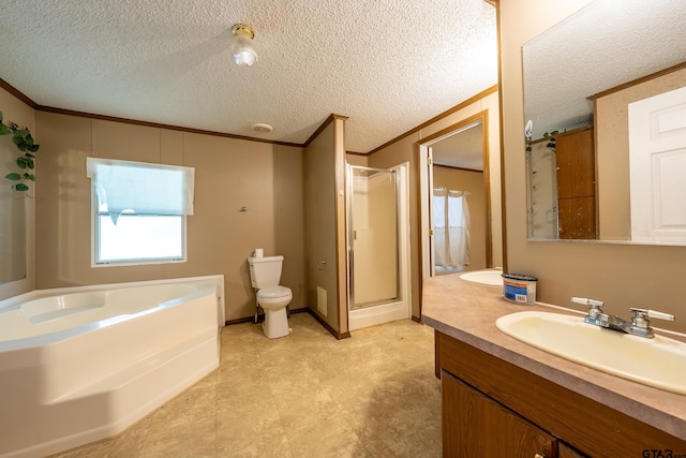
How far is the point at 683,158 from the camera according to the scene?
0.69m

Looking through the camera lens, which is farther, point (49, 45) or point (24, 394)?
point (49, 45)

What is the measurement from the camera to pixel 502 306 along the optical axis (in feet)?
3.25

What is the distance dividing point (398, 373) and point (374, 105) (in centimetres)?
229

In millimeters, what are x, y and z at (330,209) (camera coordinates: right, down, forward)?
(-129, -203, 2504)

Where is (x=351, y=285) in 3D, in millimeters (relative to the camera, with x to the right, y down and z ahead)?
(89, 631, 2648)

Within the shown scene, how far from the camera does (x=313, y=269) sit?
3.02 m

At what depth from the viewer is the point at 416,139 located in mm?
2709

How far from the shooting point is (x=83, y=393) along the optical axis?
1271 mm

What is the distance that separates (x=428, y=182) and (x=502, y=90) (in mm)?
1618

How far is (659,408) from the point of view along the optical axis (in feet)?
1.39

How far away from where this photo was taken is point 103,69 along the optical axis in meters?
1.68

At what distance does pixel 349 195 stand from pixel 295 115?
3.23 feet

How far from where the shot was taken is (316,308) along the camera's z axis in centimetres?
296

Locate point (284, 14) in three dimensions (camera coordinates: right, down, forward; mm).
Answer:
(-314, -1152, 1282)

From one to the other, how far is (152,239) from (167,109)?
4.42 feet

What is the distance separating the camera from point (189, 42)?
1.45 m

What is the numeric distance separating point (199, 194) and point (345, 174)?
1695 mm

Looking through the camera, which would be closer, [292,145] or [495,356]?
[495,356]

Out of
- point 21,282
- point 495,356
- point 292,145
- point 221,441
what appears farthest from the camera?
point 292,145

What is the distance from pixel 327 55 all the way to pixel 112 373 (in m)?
2.39

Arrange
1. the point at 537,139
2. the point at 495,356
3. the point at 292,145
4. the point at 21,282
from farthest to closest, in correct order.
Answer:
the point at 292,145 → the point at 21,282 → the point at 537,139 → the point at 495,356

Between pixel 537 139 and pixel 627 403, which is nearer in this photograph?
pixel 627 403
